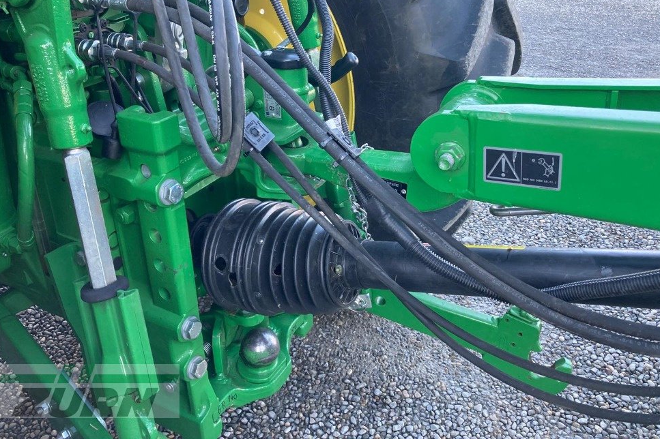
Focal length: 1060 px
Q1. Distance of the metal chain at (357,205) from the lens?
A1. ~2.441 m.

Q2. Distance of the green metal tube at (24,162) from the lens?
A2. ~2.189 m.

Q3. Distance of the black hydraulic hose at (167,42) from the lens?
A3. ~2.044 m.

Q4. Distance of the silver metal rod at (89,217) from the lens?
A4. ~2.141 m.

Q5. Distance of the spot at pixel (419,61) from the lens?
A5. ~2.798 m.

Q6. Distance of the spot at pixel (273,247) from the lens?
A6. ~2.391 m.

